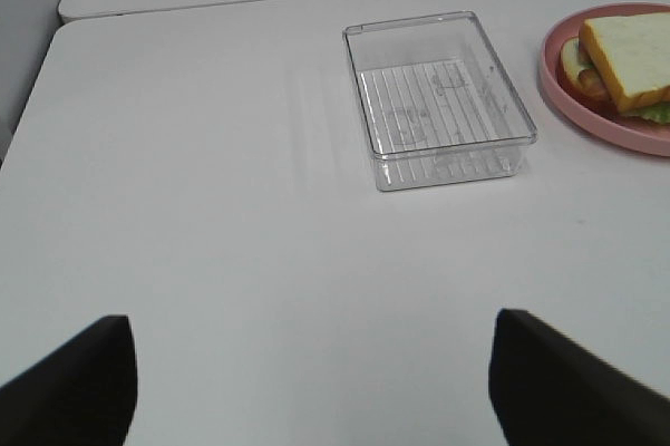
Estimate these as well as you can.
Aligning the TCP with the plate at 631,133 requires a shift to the right.
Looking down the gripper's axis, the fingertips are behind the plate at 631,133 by 35.2 cm.
